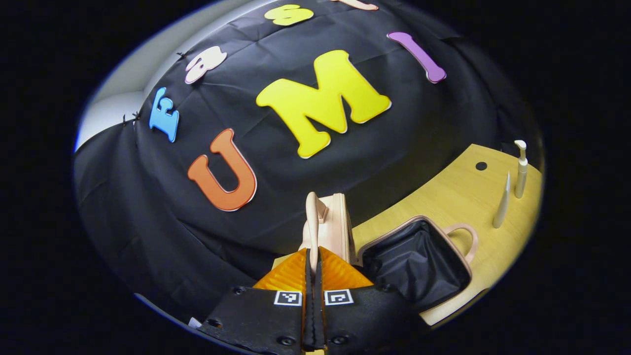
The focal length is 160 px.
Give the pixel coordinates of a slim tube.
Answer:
(502,203)

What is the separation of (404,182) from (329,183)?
27.3 centimetres

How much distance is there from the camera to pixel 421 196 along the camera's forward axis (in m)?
0.470

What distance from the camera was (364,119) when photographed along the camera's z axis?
41.8 centimetres

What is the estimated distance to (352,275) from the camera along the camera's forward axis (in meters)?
0.085

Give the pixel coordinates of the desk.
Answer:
(458, 197)

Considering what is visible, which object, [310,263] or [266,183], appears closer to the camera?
[310,263]

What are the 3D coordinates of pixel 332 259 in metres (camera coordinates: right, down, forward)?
(0.014, 0.073, 0.110)

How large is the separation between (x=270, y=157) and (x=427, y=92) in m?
0.613

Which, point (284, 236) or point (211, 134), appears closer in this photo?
point (211, 134)

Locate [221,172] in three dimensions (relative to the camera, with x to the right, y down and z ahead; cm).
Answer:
(-34.0, -2.7, 50.0)

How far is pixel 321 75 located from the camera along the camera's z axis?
1.232 feet

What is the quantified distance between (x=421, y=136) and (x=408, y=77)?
9.71 inches

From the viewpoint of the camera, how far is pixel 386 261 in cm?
33.8

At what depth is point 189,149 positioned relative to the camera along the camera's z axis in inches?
18.77

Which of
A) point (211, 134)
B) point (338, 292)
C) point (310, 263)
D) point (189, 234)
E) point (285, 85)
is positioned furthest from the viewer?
point (189, 234)

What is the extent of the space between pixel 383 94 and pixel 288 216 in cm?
56.6

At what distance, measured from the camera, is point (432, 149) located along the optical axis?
442 mm

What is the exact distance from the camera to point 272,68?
0.372 meters
